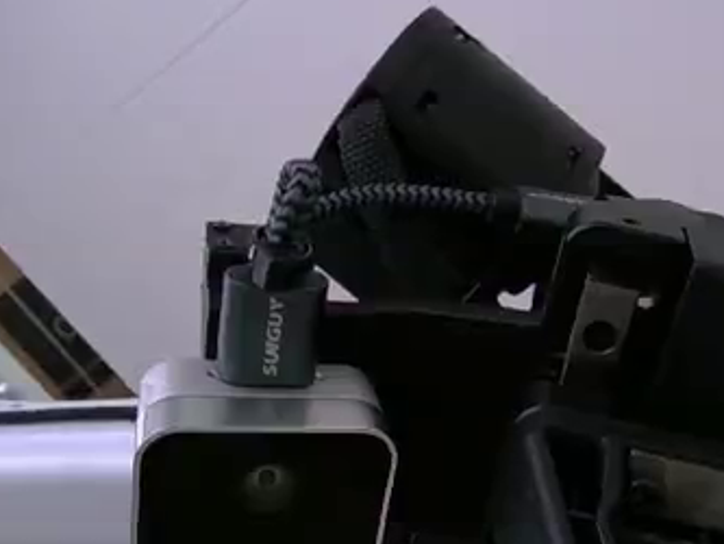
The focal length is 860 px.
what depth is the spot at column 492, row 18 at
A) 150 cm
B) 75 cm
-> B
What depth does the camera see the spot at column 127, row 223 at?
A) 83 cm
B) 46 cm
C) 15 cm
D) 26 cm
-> A
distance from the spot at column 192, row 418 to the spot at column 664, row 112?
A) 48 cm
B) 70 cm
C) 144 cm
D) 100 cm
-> B
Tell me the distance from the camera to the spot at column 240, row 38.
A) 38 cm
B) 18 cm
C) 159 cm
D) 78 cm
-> D
